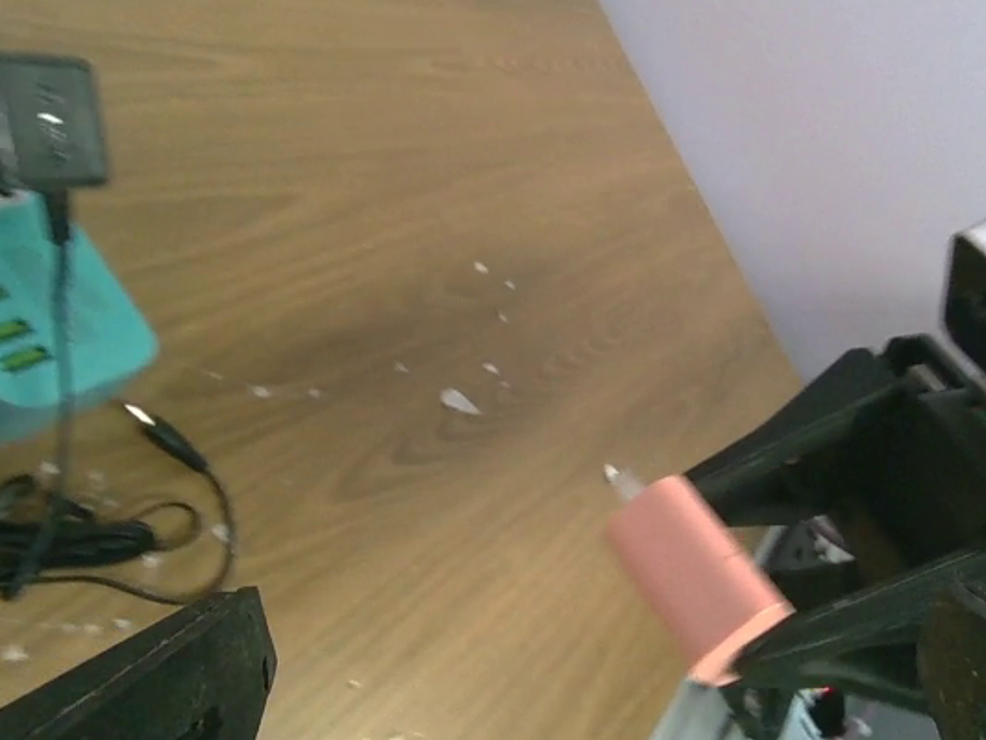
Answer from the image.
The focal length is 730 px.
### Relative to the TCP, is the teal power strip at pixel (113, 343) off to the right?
no

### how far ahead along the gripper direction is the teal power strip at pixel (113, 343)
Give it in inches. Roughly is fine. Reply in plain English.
Moving straight along its axis, the tool tip reaches the level of the teal power strip at pixel (113, 343) after 6 in.

